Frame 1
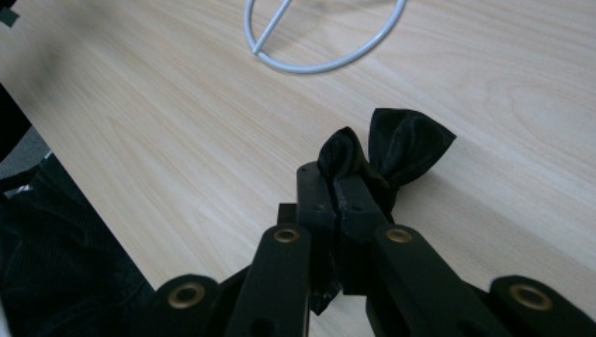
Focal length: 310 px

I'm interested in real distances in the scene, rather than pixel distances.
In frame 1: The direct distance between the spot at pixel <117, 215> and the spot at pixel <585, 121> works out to 337 millimeters.
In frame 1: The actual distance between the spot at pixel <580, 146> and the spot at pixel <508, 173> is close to 38 millimeters.
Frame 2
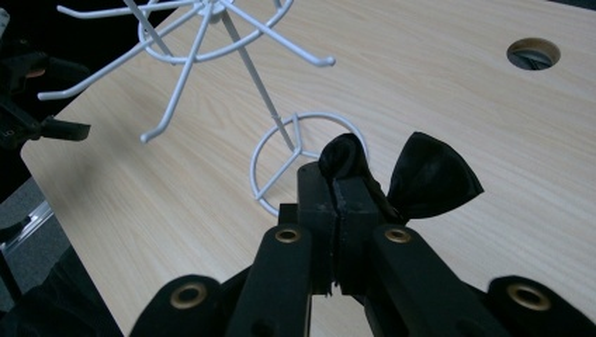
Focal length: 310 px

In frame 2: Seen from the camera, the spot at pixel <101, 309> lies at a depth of 355 millimeters.
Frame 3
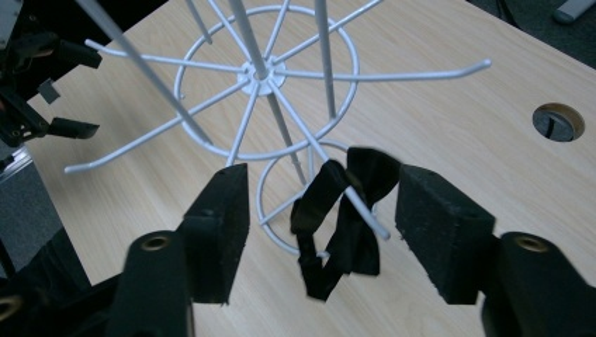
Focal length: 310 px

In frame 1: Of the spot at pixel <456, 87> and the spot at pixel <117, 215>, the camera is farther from the spot at pixel <117, 215>.
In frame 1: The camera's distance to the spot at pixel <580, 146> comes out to 167 millimeters.
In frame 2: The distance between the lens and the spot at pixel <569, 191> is 267 millimeters.
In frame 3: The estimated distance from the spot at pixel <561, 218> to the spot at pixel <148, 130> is 494 millimeters.
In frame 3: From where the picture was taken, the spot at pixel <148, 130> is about 423 millimeters away.
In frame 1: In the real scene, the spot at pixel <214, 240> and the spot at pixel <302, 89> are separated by 132 millimeters, point to point.
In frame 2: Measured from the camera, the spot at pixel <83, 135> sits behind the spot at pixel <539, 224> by 73 millimeters.
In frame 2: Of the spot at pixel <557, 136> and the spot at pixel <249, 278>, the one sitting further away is the spot at pixel <557, 136>.
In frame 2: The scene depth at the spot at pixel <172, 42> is 524 millimeters.
